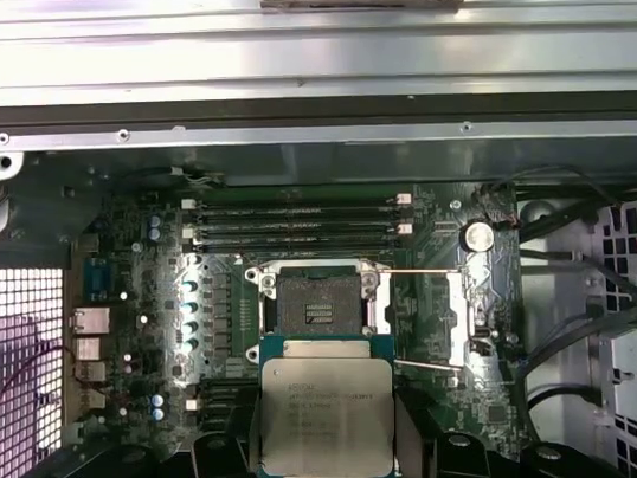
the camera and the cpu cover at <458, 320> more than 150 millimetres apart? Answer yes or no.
Yes.

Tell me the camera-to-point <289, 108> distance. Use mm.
187 millimetres.

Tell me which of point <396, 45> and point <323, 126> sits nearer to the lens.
Point <323, 126>.

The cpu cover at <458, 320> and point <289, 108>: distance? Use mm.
181 millimetres.

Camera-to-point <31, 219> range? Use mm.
226 millimetres.

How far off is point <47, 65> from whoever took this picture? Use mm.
355 millimetres.

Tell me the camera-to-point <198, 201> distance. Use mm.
322 millimetres.

